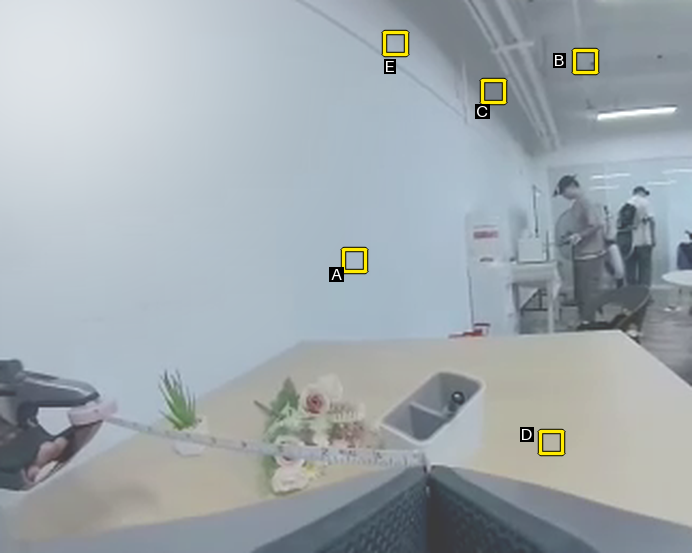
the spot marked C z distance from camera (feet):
11.0
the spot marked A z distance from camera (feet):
4.7
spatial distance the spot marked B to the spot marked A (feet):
13.3
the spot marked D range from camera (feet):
1.1
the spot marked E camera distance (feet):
6.0
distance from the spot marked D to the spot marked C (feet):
13.7
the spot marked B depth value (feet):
9.4
